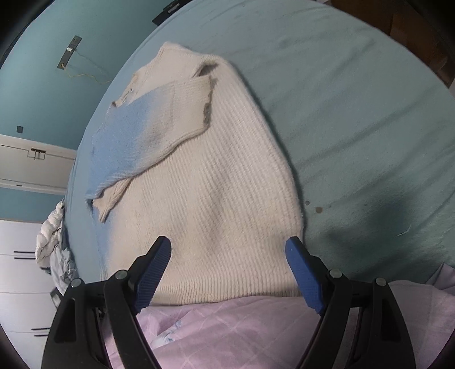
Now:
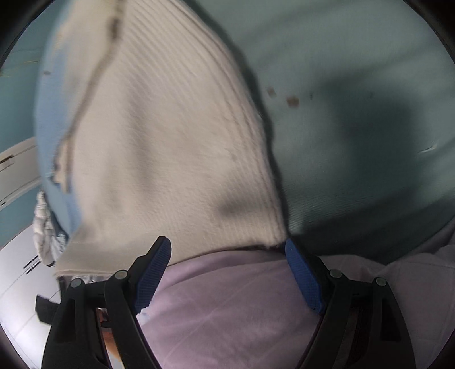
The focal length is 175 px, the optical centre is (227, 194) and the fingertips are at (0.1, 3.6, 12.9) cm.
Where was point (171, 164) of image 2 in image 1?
[237, 236]
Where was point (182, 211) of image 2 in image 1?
[238, 268]
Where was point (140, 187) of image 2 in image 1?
[205, 245]
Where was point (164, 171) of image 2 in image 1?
[231, 239]
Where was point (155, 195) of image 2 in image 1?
[218, 254]
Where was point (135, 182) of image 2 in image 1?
[201, 241]
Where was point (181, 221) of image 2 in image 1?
[234, 274]
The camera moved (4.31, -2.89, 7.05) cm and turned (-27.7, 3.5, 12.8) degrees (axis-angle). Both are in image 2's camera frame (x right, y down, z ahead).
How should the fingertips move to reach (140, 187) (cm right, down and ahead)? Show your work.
Match in image 1: (205, 245)
Lens distortion: too large to triangulate
Depth: about 16.7 cm
Right of the camera: about -9.1 cm
Down from the camera: about -0.7 cm
Offset = (right, down, depth) - fingertips = (-9.1, -0.7, 16.7) - (0.1, 3.6, 12.9) = (-9.2, -4.3, 3.8) cm
If I closed now, would that point be between the fingertips? no
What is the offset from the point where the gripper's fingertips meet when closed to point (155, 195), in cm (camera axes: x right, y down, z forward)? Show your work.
Match in image 1: (218, 254)
Lens distortion: too large to triangulate
Depth: about 16.7 cm
Right of the camera: about -7.3 cm
Down from the camera: about 0.2 cm
Offset = (right, down, depth) - fingertips = (-7.3, 0.2, 16.7) - (0.1, 3.6, 12.9) = (-7.4, -3.4, 3.8) cm
If I closed now, would that point be between the fingertips? no
